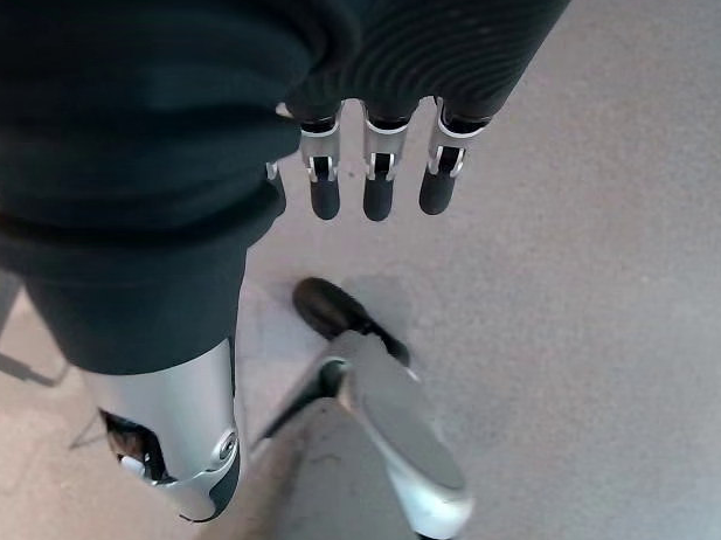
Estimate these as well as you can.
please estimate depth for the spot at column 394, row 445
0.21 meters.
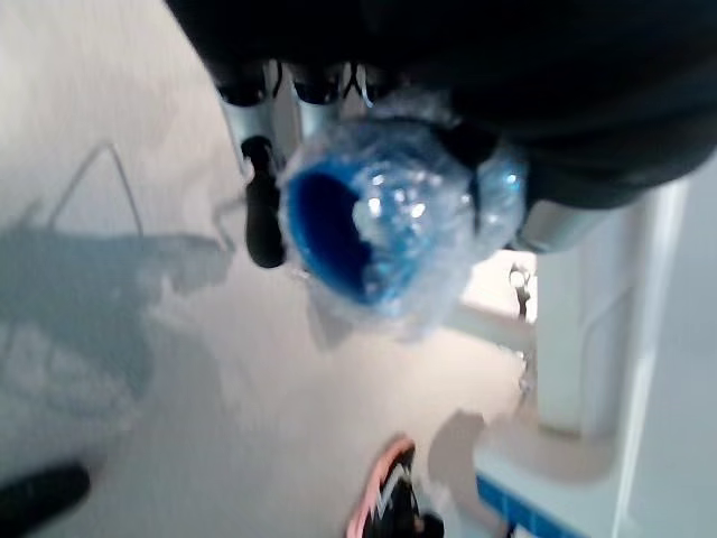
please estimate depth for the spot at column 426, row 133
0.08 meters.
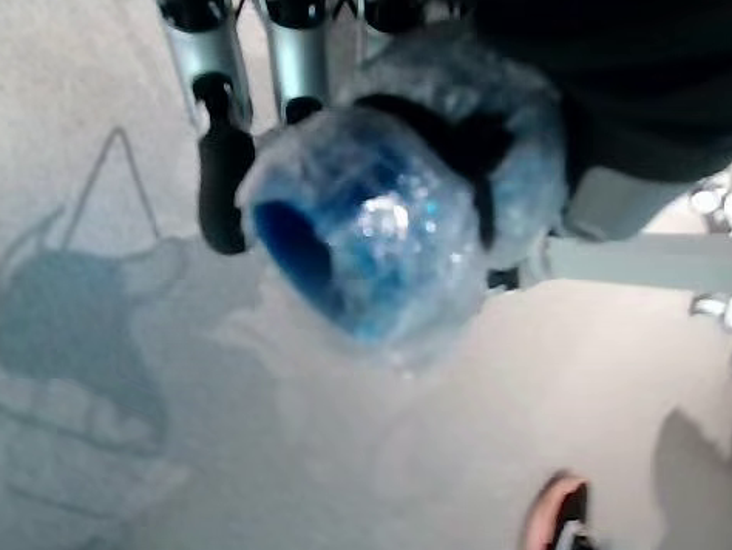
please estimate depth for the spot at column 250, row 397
0.52 meters.
